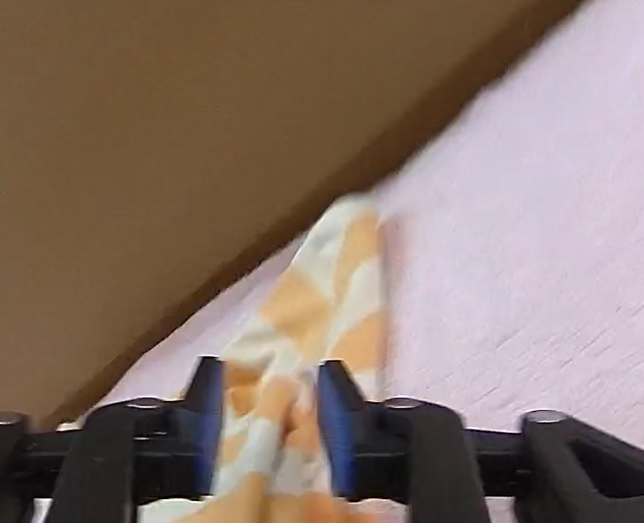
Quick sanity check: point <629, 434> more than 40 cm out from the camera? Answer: no
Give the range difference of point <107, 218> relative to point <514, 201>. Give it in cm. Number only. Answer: 12.0
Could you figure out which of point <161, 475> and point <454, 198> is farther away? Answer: point <454, 198>
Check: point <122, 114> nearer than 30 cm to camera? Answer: no
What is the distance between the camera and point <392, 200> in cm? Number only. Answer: 44.9
